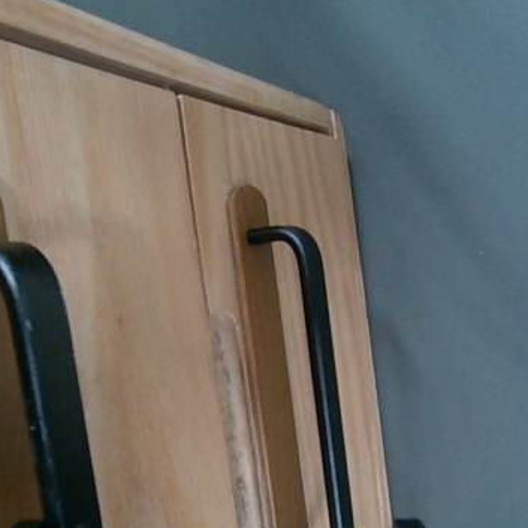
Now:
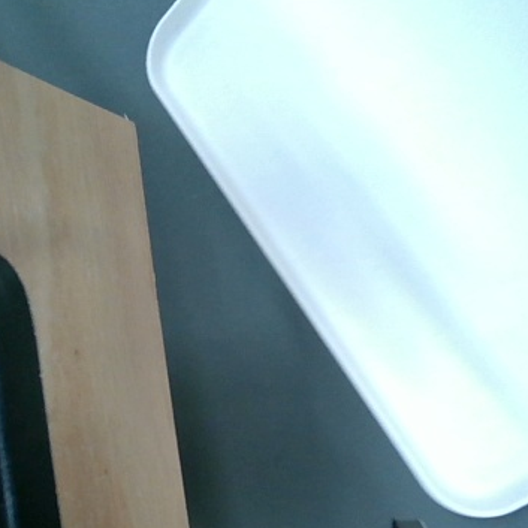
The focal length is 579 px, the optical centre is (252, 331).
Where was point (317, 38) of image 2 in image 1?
out of view
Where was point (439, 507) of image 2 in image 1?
out of view
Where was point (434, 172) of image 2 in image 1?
out of view
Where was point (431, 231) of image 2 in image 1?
out of view
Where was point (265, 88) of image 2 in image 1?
out of view
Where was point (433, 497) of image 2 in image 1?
out of view
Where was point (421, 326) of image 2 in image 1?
out of view
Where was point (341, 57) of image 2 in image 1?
out of view
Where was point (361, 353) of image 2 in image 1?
out of view
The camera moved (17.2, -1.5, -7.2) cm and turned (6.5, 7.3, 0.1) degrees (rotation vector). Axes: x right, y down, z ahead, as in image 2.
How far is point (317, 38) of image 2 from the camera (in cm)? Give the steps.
In image 1: out of view, so can't triangulate
Depth ≈ 36.0 cm
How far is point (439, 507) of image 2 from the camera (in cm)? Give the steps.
In image 1: out of view, so can't triangulate
Depth ≈ 34.5 cm
